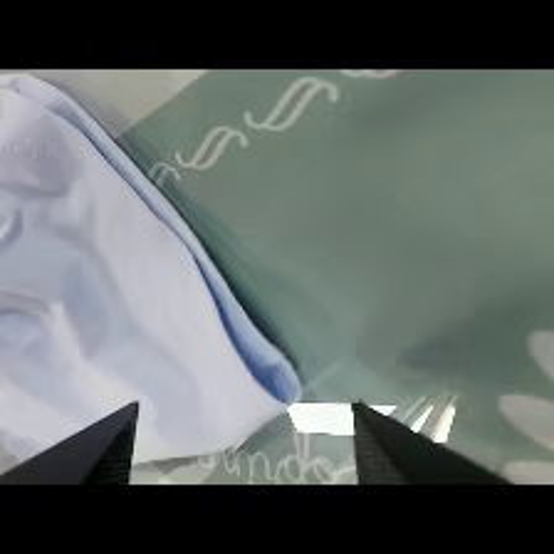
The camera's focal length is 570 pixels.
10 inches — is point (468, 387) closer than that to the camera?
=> yep
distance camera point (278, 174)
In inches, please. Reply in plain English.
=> Seen from the camera, point (278, 174) lies at a depth of 6.3 inches.
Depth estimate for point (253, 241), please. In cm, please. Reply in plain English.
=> Point (253, 241) lies at roughly 17.9 centimeters from the camera.
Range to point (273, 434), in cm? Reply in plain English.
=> The distance from the camera to point (273, 434) is 22.1 centimeters.
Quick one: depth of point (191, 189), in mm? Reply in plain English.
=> The estimated depth of point (191, 189) from the camera is 188 millimeters.
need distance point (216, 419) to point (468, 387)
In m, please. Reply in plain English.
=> The Euclidean distance from point (216, 419) to point (468, 387) measures 0.110 meters.
